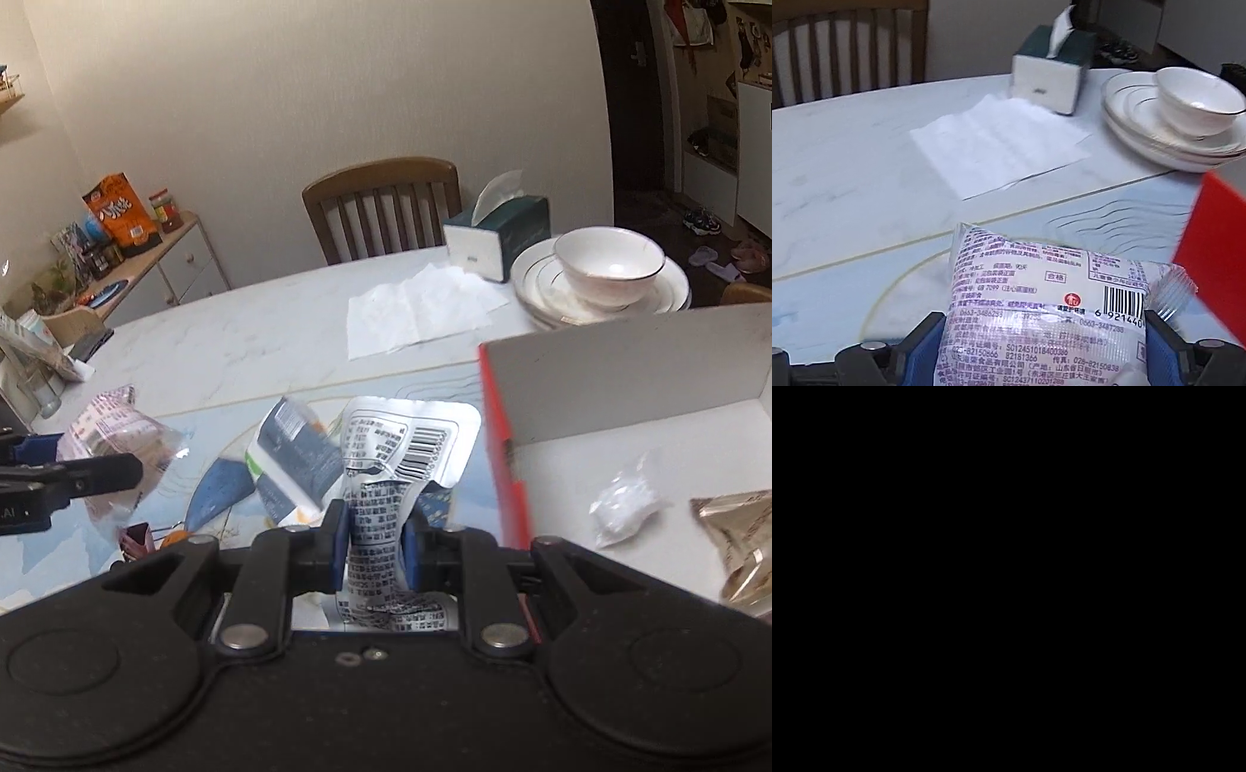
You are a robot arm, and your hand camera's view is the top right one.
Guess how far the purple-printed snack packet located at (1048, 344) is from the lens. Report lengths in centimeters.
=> 12.2
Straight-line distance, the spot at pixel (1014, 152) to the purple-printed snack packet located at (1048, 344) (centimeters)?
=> 40.1
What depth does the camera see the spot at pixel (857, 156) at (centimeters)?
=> 49.5
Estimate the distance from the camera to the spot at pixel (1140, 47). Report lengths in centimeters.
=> 280.1
